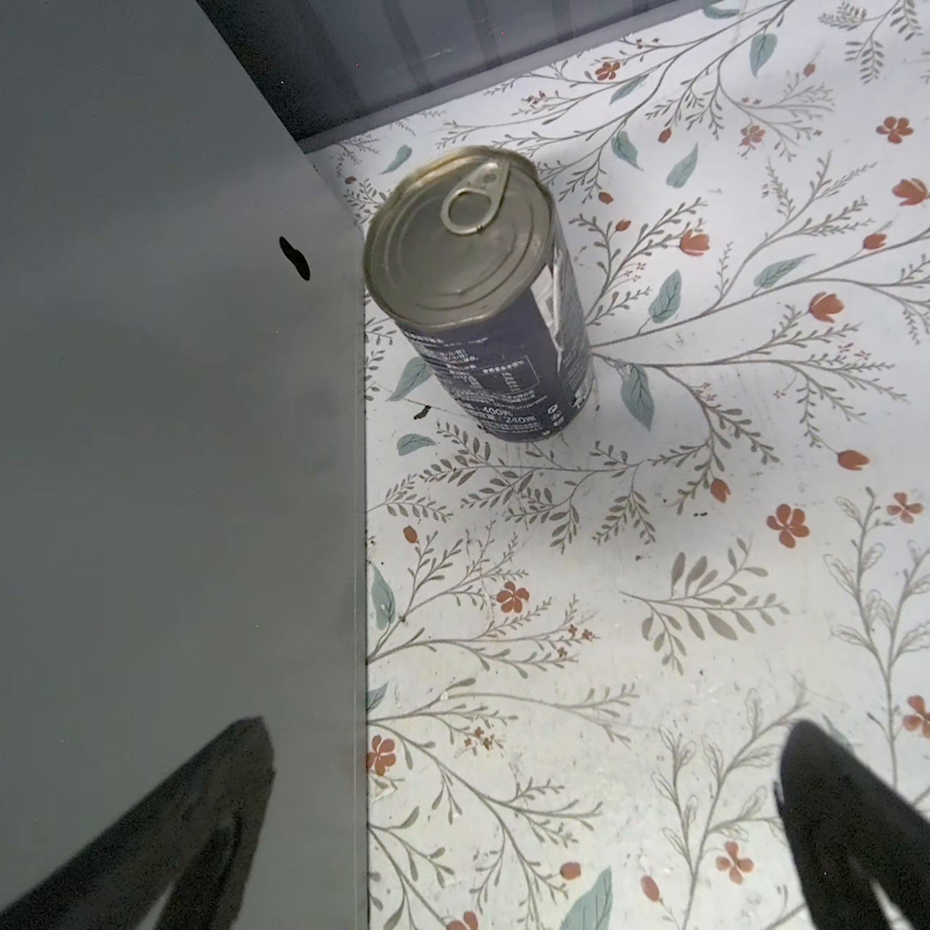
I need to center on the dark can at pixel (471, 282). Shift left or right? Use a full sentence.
To line up with the dark can at pixel (471, 282), the gripper must shift left.
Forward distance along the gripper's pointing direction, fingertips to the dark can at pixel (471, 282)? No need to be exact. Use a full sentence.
Measured along the approach axis, the fingertips are short of the dark can at pixel (471, 282) by 13 centimeters.
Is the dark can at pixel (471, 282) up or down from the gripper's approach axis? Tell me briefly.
It's up in the gripper's frame.
